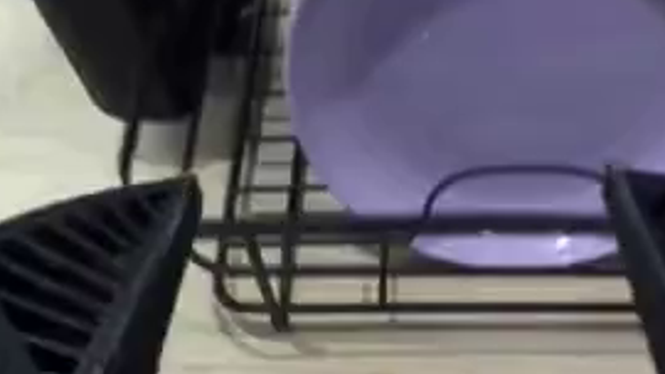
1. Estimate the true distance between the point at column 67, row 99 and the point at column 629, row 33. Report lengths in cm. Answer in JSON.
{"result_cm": 26.7}
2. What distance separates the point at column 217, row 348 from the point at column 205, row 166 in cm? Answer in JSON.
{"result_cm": 8.9}
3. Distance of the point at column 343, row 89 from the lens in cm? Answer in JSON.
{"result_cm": 33.4}
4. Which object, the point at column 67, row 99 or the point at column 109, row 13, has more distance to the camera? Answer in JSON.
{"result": "point at column 67, row 99"}
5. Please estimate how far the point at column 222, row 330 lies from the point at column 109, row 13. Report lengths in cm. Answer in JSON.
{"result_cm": 13.0}
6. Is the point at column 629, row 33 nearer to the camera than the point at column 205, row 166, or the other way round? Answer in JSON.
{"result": "point at column 629, row 33"}
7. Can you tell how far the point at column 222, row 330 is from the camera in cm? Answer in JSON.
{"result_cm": 36.3}
